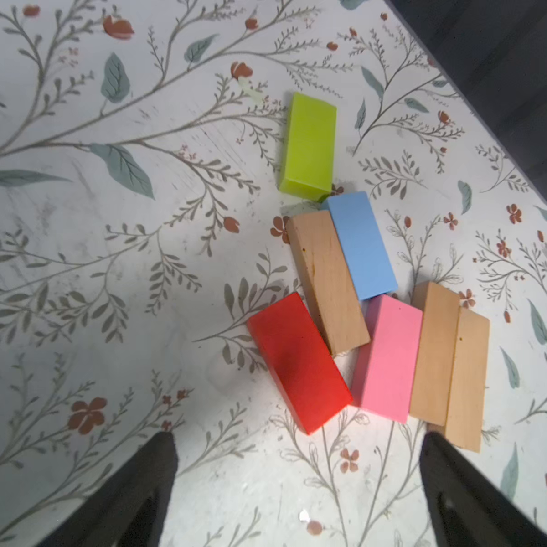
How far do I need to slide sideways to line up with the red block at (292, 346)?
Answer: left 0.2 centimetres
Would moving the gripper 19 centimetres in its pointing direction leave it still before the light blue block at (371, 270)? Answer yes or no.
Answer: no
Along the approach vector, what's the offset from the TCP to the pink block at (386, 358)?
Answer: approximately 6.8 centimetres
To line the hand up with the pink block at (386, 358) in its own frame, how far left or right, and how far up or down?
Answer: right 4.9 centimetres; down 2.7 centimetres
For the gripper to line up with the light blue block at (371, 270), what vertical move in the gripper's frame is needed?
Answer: up 0.8 centimetres
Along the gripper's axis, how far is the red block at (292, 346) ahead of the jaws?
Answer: approximately 5.9 centimetres
